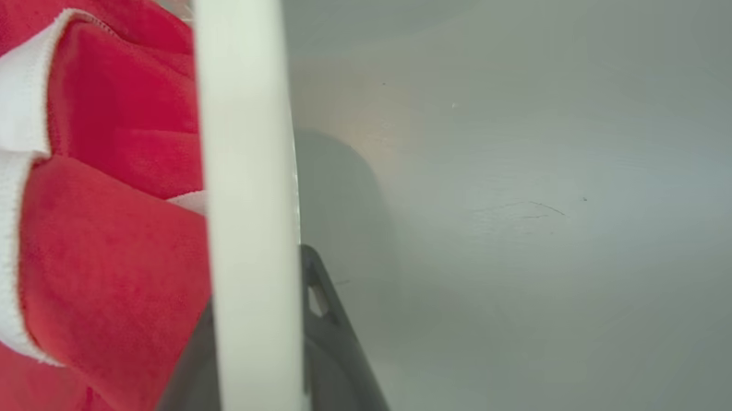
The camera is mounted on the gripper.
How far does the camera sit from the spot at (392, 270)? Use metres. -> About 0.203m from the camera.
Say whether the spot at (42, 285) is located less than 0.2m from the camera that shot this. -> Yes
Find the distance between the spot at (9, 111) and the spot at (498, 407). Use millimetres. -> It comes to 208mm.
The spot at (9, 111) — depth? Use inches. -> Its depth is about 4.6in.
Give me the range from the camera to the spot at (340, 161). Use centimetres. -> Its depth is about 20.9cm.
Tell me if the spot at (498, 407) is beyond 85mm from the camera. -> Yes
